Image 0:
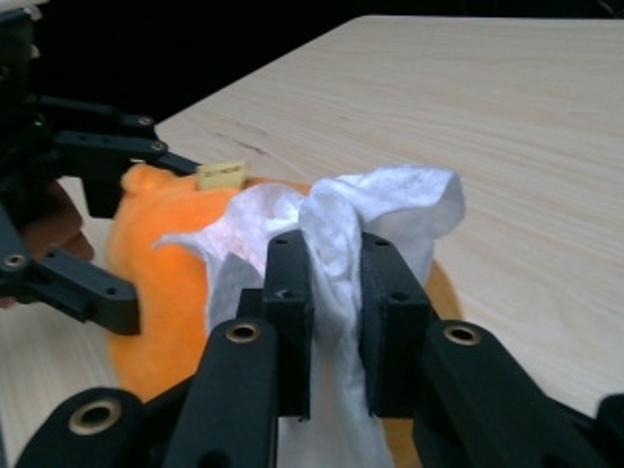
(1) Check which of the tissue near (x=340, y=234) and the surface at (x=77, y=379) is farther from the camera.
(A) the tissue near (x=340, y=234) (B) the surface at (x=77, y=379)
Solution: (B)
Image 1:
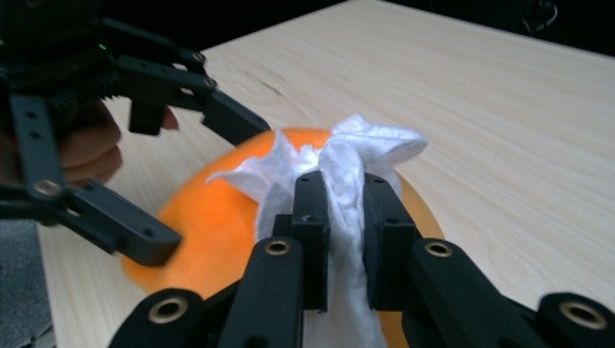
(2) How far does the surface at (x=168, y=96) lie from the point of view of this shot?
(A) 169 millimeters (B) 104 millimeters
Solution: (A)
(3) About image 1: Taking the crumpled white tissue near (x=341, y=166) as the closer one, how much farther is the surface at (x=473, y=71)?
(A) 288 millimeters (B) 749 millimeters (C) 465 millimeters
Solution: (A)
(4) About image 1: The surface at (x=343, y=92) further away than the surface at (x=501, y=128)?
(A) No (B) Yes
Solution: (B)
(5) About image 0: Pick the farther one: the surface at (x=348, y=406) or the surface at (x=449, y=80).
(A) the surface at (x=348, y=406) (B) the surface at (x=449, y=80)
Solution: (B)
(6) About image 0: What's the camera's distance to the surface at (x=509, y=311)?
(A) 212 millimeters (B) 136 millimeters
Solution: (A)
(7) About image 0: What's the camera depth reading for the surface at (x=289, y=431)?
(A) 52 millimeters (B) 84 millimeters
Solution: (B)
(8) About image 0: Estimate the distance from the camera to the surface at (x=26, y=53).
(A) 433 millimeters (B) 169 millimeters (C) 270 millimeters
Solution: (B)
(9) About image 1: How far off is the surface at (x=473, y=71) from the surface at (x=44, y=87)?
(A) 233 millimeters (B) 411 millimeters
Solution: (B)
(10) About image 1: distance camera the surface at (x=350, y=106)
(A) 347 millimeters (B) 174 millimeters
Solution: (A)
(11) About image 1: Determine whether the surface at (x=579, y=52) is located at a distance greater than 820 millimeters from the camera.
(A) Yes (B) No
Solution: (B)
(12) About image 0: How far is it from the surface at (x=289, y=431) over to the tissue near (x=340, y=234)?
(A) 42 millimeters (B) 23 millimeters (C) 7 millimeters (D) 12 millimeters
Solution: (A)
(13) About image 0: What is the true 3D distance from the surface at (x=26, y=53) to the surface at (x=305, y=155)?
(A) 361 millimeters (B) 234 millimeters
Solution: (B)
